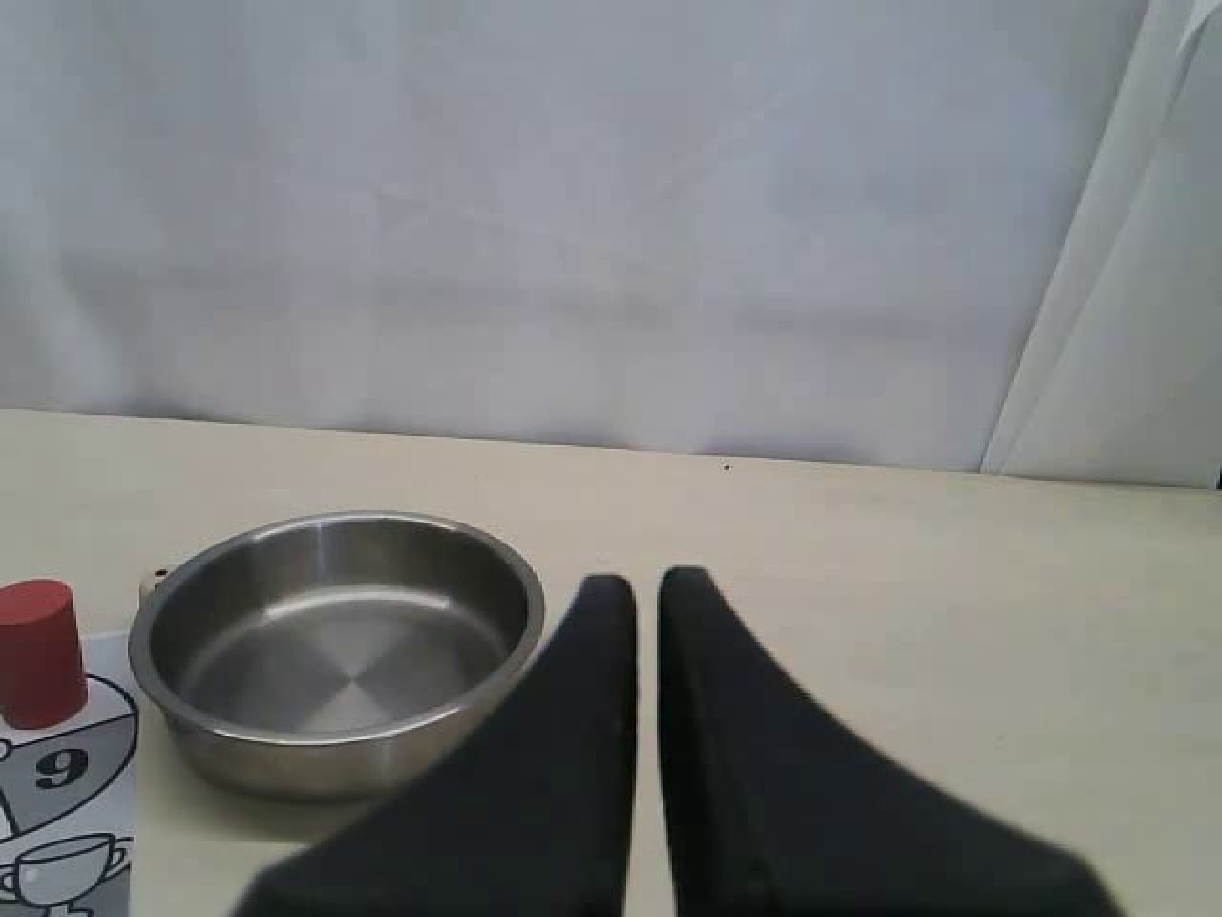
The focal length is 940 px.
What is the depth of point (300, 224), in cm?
63.5
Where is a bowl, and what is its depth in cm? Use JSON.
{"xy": [285, 755], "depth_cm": 35.6}
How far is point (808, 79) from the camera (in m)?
0.593
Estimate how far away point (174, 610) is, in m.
0.436
